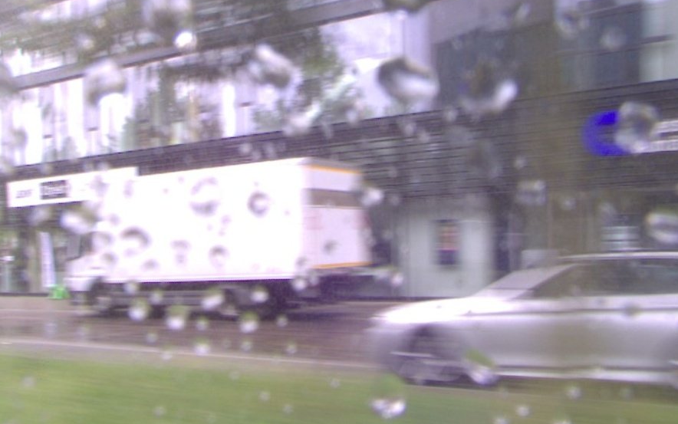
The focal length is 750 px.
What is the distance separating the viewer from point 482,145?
66.5 ft

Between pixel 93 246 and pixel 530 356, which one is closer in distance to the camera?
pixel 530 356

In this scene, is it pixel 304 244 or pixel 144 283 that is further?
pixel 144 283

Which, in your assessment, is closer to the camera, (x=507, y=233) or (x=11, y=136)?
(x=507, y=233)

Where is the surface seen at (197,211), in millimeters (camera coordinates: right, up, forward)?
(-3353, 7, 17840)

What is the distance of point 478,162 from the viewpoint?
19994 millimetres

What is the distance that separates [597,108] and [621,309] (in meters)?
11.7

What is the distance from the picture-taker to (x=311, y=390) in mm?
6565

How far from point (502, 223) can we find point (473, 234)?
0.84 meters

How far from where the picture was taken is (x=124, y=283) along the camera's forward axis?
19520 millimetres

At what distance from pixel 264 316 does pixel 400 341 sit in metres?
10.1

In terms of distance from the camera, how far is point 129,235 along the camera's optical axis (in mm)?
19050

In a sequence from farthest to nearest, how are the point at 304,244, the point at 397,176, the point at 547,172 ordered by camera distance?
the point at 397,176 → the point at 304,244 → the point at 547,172

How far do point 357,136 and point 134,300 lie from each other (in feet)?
25.1

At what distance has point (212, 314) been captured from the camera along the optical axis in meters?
19.5

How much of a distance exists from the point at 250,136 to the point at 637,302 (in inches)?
689

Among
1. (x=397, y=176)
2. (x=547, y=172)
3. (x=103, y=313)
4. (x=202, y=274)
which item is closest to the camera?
(x=547, y=172)

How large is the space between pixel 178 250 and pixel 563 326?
44.9 feet

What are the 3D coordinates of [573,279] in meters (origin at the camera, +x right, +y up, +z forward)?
(1.74, -0.49, 5.59)

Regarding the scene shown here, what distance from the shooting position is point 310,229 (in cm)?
1640

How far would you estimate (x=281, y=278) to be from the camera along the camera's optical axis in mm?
16628

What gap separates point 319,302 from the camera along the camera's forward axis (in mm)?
16438

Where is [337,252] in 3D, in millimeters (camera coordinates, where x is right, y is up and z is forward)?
(-40, -898, 17197)
